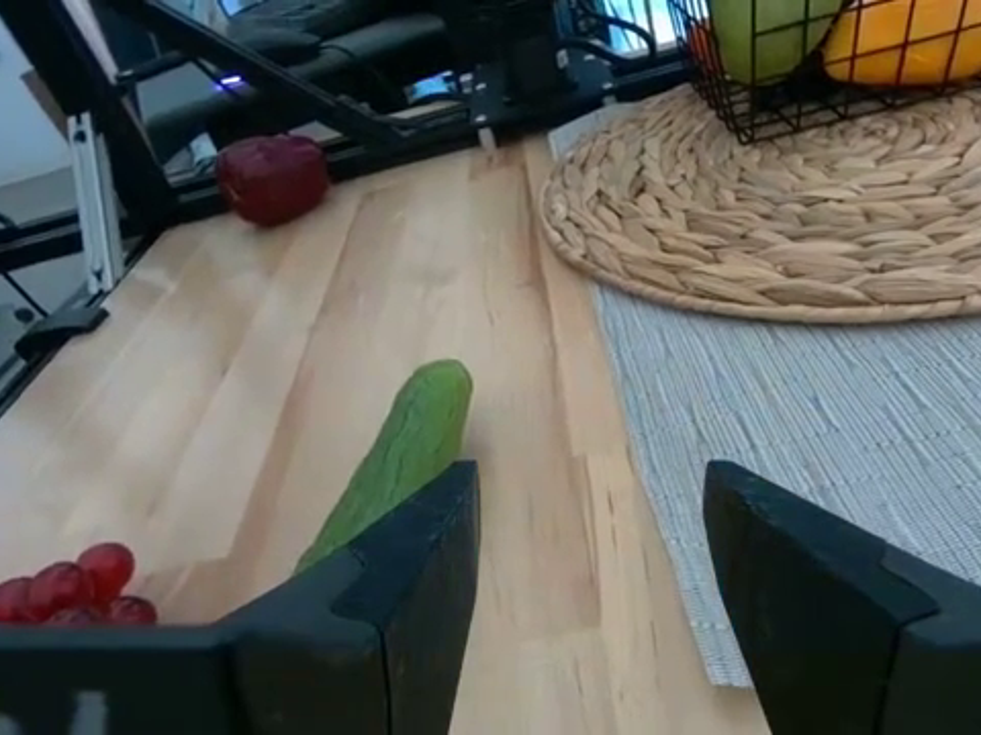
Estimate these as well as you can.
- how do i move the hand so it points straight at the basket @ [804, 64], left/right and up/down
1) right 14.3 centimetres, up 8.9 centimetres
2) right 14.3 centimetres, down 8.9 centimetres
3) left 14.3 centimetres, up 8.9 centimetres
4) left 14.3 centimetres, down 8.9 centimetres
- 1) right 14.3 centimetres, up 8.9 centimetres
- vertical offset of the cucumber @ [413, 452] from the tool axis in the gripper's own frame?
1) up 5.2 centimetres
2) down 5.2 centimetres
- 2) down 5.2 centimetres
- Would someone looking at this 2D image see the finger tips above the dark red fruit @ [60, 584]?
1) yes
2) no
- 1) yes
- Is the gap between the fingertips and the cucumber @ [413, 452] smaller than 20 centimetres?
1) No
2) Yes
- 2) Yes
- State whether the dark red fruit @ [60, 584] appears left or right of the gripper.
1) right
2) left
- 2) left
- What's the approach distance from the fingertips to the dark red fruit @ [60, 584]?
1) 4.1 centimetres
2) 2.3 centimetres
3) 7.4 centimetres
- 3) 7.4 centimetres
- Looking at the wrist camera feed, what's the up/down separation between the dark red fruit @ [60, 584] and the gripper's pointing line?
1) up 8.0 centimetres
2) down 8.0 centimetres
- 2) down 8.0 centimetres
